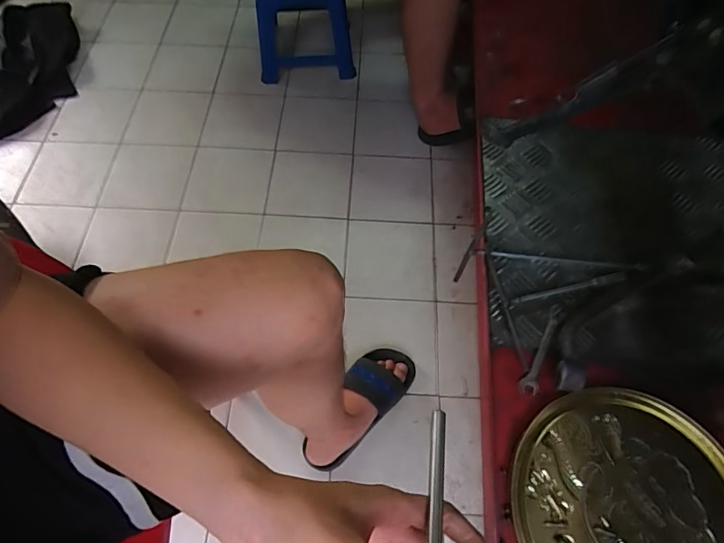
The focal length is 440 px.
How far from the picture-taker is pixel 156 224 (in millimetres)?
1064

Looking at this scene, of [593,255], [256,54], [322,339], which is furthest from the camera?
[256,54]

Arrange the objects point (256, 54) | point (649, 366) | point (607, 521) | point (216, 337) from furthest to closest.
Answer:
point (256, 54) > point (649, 366) > point (607, 521) > point (216, 337)

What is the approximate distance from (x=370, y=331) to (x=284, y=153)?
0.541 m

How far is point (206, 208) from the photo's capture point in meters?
1.066

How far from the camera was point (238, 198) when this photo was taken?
42.70 inches

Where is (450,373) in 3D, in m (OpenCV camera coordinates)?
(0.175, 0.203, 0.878)

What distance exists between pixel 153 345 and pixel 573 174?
26.33 inches

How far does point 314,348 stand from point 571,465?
331 millimetres

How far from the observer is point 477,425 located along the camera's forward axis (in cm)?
83.3

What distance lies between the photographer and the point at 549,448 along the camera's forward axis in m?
0.507

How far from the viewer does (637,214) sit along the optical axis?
2.234 feet

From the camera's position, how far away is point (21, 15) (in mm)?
1281

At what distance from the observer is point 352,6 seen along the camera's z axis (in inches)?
55.35

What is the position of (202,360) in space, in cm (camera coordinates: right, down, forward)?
(-12.8, 7.2, 35.7)

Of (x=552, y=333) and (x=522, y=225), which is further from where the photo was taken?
(x=522, y=225)

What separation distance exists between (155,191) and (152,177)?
43mm

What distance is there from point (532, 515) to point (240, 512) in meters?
0.361

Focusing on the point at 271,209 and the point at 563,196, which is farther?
the point at 271,209

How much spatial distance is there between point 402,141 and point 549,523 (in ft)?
3.055

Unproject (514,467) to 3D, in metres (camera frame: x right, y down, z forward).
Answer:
(0.173, 0.222, 0.500)

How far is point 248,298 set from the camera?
0.359 meters

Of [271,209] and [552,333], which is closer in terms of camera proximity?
[552,333]
